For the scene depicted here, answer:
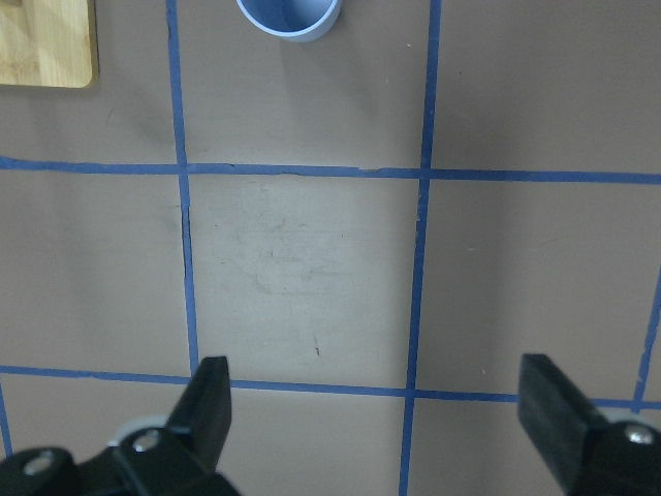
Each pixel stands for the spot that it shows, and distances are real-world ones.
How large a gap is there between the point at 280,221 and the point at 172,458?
1.314 ft

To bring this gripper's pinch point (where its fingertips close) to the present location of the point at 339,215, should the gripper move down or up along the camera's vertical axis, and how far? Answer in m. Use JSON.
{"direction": "up", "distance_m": 0.069}

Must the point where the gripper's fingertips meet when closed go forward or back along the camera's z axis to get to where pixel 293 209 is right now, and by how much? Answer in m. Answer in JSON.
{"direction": "forward", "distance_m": 0.324}

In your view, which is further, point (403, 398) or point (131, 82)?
point (403, 398)

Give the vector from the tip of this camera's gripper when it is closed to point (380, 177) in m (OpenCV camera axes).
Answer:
(0.029, -0.106, 0.309)

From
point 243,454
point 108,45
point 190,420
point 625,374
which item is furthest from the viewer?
point 243,454

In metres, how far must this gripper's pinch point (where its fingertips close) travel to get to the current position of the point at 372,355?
0.369

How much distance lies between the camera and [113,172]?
0.486 m

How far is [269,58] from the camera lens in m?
0.448

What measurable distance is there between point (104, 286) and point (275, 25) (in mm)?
324

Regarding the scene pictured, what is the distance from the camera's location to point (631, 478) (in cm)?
8.2

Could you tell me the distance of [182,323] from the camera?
0.525 m

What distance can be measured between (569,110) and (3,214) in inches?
22.62

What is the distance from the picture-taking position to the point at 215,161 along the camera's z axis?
476 mm

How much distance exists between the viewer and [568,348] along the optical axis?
500mm

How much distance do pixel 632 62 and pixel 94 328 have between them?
1.962 feet

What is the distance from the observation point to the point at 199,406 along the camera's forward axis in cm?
11.5

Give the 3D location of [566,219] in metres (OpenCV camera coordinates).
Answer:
(0.220, -0.026, 0.466)

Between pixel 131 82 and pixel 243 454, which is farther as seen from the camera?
pixel 243 454

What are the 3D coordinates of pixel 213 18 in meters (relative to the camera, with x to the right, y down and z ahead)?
(-0.115, -0.209, 0.442)

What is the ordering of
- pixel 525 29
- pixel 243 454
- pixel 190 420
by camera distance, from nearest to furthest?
pixel 190 420 < pixel 525 29 < pixel 243 454

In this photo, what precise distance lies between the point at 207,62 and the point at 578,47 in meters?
0.337

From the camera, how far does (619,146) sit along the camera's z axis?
0.445 meters

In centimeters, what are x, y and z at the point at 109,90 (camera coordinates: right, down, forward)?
(-22.1, -15.1, 46.6)

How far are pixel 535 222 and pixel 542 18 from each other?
18.4 centimetres

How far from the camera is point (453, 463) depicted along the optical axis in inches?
21.53

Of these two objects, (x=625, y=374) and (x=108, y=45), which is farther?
(x=625, y=374)
